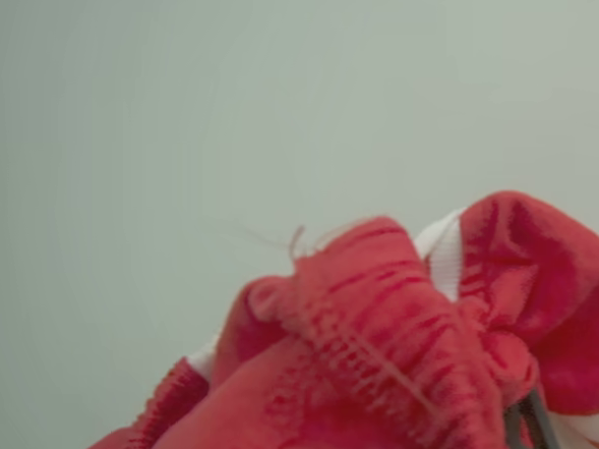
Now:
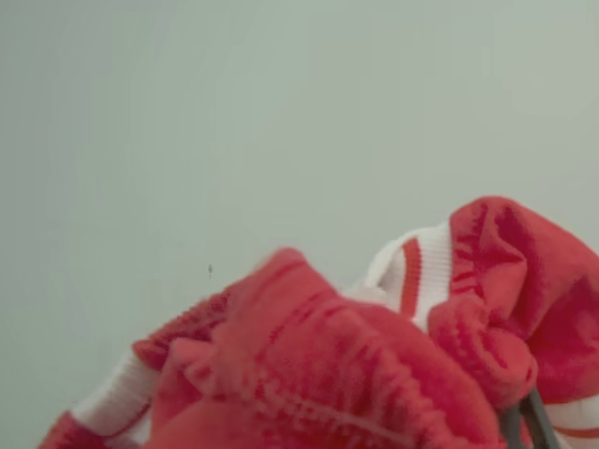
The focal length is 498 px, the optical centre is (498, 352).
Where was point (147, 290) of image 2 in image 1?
[238, 279]
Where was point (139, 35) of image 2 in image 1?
[225, 90]
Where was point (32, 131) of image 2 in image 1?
[149, 166]
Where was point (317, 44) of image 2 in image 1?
[354, 88]
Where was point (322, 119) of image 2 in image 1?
[360, 143]
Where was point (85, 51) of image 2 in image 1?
[186, 104]
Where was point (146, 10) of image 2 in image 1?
[229, 72]
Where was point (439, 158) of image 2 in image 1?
[448, 166]
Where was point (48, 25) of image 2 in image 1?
[158, 87]
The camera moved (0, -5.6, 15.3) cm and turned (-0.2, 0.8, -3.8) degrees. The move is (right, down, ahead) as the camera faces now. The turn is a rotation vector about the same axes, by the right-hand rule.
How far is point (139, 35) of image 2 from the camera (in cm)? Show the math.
Same point in image 1: (225, 90)
Lens distortion: too large to triangulate
Depth ≈ 39.9 cm
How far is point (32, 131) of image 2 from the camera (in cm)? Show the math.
Same point in image 1: (149, 166)
Lens distortion: too large to triangulate
Depth ≈ 40.0 cm
